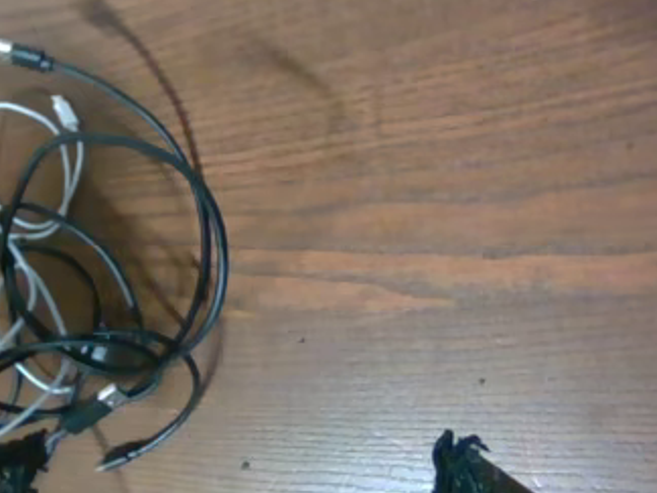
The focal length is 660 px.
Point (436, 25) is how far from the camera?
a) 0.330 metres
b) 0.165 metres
a
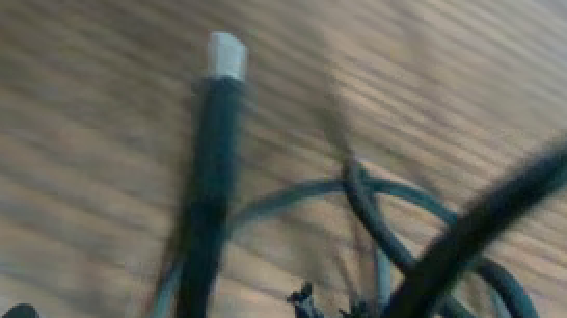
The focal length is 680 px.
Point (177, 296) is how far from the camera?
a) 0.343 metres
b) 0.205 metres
b
